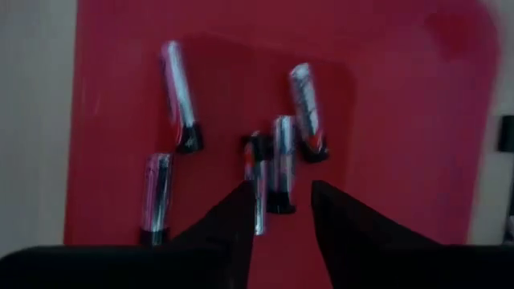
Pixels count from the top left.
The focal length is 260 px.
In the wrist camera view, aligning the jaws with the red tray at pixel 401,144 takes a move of 8 cm right and 0 cm up.
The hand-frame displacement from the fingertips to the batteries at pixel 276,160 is 0 cm left, 0 cm up and 3 cm forward.
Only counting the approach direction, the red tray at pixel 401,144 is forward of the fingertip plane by 5 cm.
